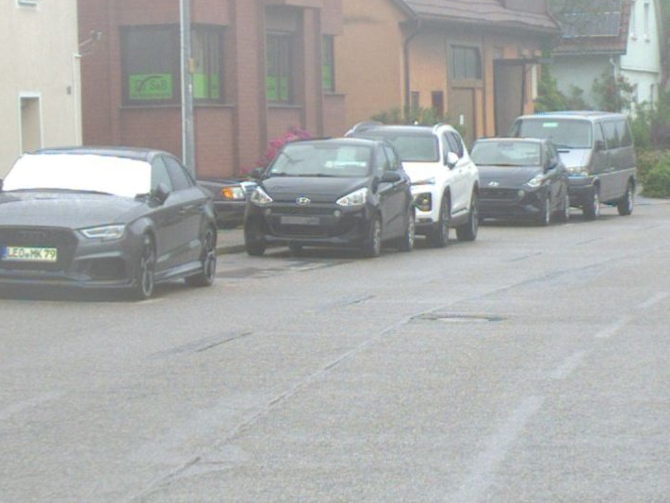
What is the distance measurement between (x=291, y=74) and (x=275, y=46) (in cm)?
104

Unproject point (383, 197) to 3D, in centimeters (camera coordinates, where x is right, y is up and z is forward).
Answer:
(60, 66, 4019)

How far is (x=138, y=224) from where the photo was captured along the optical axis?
29.6 metres

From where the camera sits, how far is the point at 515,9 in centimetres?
7625

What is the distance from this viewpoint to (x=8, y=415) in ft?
60.3

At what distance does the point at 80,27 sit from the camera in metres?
47.7

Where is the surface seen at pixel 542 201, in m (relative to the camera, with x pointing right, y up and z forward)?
(3.43, 0.83, 53.56)

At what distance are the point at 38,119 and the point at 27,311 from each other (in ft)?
57.7

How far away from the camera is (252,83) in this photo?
56.5 meters

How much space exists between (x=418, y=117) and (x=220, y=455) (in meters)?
52.2

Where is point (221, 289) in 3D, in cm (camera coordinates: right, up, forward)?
(-114, -37, 3254)

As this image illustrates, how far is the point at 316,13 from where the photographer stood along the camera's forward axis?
60.0 m

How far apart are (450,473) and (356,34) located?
1889 inches

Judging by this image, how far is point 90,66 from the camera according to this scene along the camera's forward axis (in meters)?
48.0

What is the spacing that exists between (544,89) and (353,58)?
1417 cm

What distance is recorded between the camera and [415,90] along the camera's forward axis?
68.2 meters

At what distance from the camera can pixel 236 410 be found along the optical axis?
18597mm
